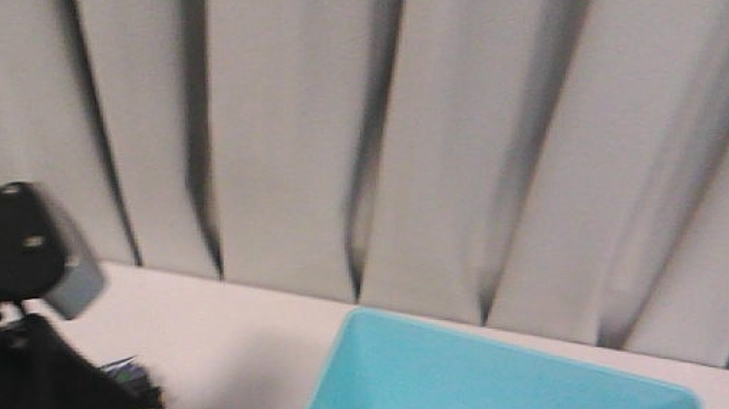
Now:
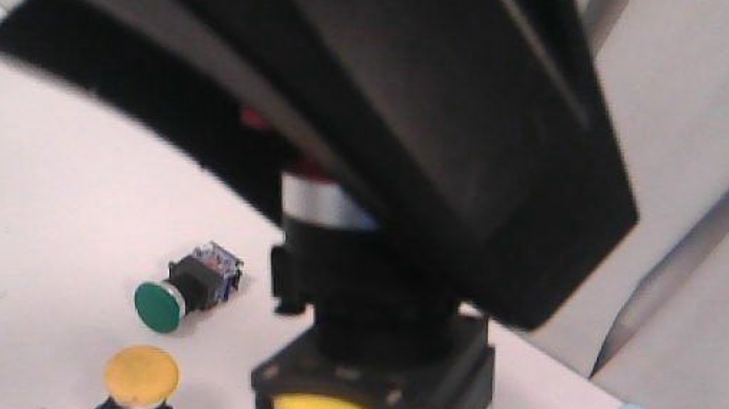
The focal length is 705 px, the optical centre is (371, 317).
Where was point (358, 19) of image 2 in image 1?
out of view
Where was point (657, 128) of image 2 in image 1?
[282, 76]
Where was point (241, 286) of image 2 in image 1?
hidden
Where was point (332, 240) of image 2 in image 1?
moved
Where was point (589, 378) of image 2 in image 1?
[356, 302]
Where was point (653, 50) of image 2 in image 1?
[243, 14]
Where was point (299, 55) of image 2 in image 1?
out of view
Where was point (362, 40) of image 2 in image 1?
out of view
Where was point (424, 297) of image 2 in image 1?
moved
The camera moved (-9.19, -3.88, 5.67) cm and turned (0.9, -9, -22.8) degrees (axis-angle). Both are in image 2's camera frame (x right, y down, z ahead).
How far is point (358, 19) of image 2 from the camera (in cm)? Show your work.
Same point in image 1: out of view, so can't triangulate
Estimated depth ≈ 6.8 cm
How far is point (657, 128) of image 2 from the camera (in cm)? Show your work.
Same point in image 1: (282, 76)
Lens distortion: small
Without the rotation = (282, 76) rotated by (-0.9, 9, 22.8) degrees = (488, 93)
Parallax in x = 488 - 657 = -169 px
Pixels from centre = 488 - 371 = 117 px
Depth = (focal length × move right - pixels from centre × move ahead) / parallax = (705 × (-9.19) - 117 × 5.67) / (-169) = (-6478.95 - 663.39) / (-169) = -7142.34 / (-169) = 42.3 cm
